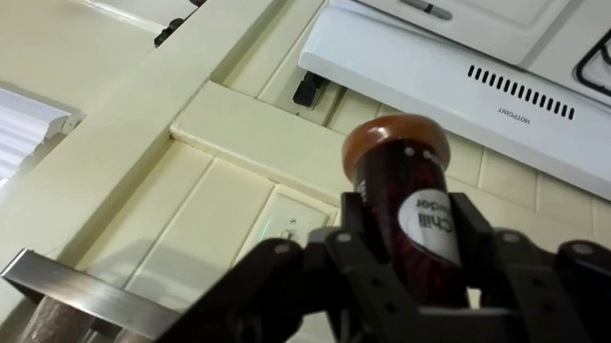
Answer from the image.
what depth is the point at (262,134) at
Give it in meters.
0.536 meters
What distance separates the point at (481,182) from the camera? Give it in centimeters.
57.5 centimeters
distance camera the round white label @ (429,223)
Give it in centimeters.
13.8 centimeters
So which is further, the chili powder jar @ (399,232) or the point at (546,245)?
the point at (546,245)
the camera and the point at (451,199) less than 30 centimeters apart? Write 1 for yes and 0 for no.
1
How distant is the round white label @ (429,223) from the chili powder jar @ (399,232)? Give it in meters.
0.011 meters
